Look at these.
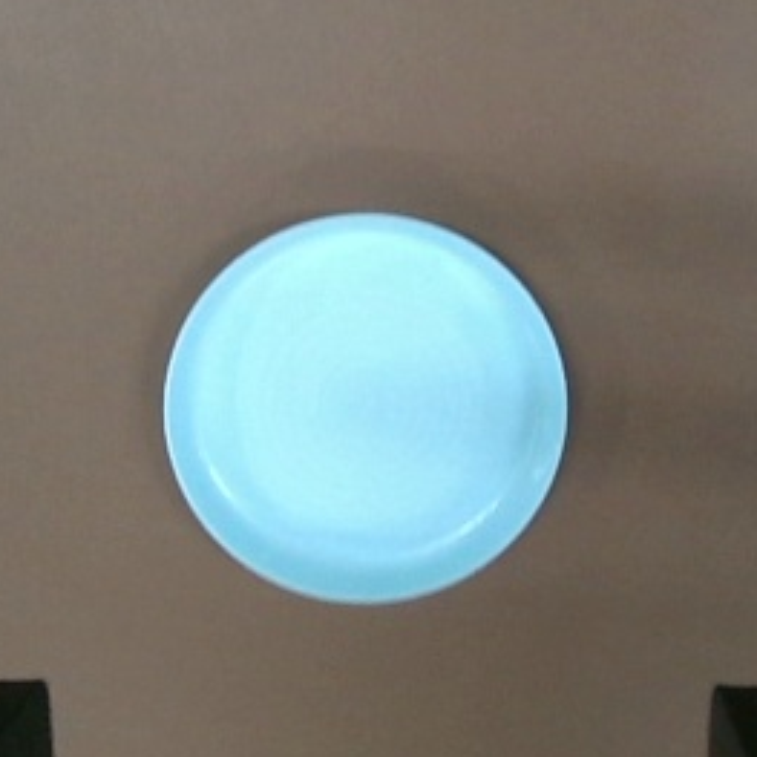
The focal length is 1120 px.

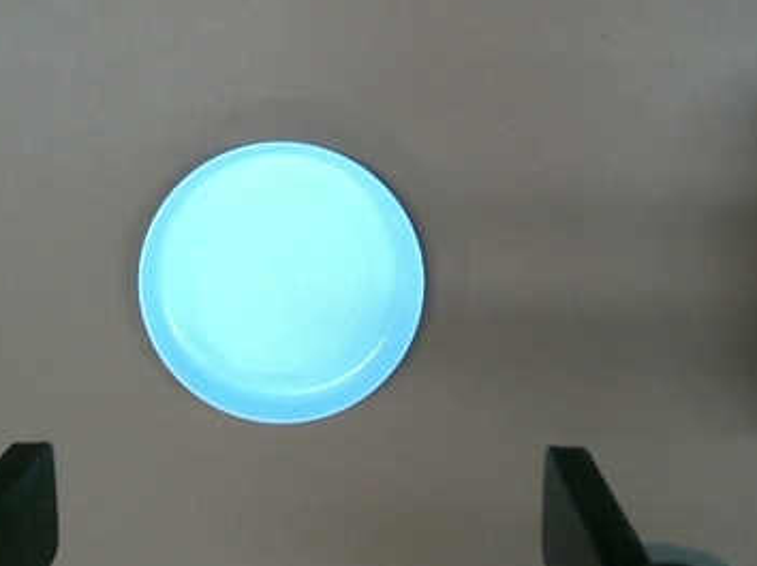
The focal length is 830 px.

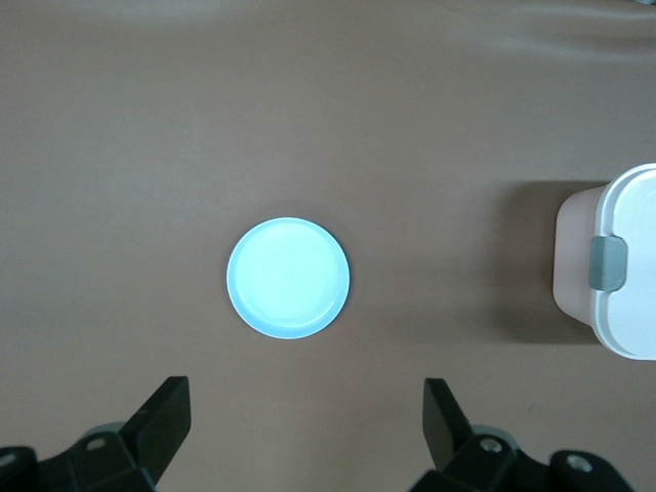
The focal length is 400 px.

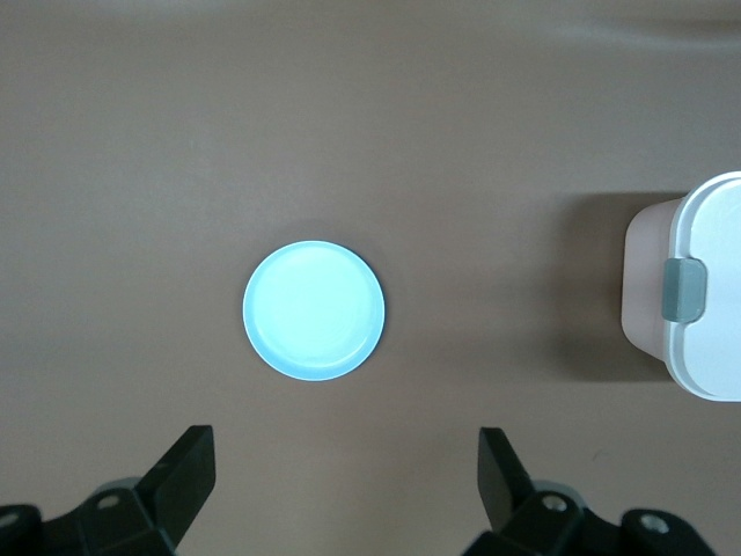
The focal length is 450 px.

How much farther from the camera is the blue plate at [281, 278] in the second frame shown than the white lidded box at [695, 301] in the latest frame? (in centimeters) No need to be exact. 10 cm.
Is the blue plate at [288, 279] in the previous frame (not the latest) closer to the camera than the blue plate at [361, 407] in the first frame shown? No.
